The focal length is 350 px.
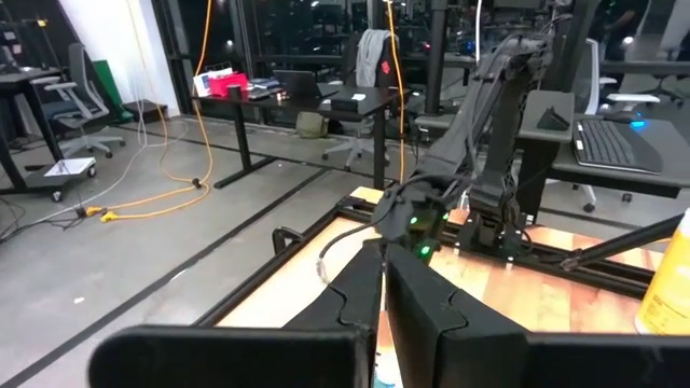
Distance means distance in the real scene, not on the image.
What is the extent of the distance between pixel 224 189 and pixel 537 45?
2.847m

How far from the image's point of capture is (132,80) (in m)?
4.623

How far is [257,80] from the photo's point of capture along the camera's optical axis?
295.8 centimetres

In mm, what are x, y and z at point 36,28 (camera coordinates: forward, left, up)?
(2873, 2593, 1403)

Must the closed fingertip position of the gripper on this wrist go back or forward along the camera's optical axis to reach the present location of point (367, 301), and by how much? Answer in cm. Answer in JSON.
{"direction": "back", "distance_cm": 4.1}

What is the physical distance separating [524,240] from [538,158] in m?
0.391

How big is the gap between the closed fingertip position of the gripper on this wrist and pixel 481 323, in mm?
51

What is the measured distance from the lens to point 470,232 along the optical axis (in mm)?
780

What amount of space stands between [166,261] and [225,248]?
1.176 ft

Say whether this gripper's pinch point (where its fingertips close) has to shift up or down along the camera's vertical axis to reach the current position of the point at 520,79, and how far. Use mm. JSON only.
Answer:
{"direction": "up", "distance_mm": 212}

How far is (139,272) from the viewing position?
2076mm

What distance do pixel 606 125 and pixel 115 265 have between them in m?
2.609

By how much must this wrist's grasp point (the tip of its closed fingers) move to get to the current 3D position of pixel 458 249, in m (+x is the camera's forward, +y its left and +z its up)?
(0.644, -0.229, -0.094)

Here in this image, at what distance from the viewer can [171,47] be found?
4719 mm

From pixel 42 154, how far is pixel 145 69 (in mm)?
1733

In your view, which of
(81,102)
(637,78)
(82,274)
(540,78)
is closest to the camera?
(540,78)

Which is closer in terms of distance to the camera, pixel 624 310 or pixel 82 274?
pixel 624 310

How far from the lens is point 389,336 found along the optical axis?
0.570 meters

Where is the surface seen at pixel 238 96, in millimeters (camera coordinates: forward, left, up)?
(2583, 814, 750)

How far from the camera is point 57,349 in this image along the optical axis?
1.598 m

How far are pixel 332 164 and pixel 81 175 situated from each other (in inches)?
90.04

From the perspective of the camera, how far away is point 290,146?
3.952 metres

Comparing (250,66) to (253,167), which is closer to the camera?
(253,167)

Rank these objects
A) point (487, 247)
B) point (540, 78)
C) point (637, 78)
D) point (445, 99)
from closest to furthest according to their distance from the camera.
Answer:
point (540, 78)
point (487, 247)
point (445, 99)
point (637, 78)

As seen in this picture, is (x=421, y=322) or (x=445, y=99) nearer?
(x=421, y=322)

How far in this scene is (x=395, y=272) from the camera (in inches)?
3.45

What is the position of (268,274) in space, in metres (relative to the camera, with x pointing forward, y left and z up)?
(0.705, 0.160, -0.155)
